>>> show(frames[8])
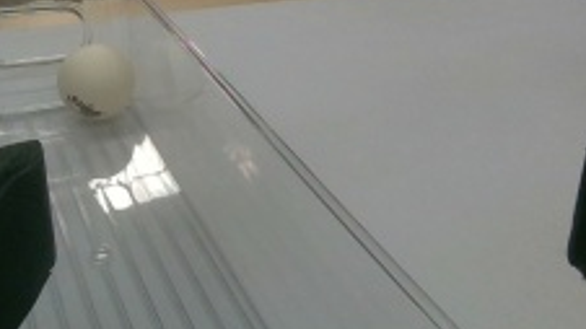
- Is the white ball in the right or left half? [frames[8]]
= left
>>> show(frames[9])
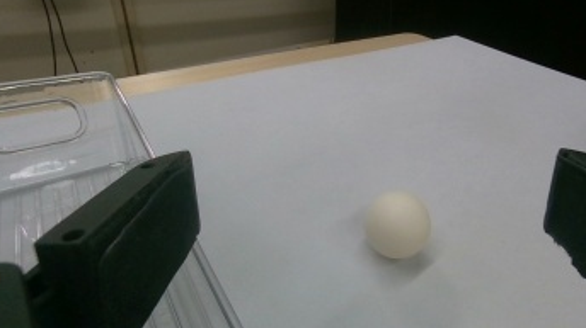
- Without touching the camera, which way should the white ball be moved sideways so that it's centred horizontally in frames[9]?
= left
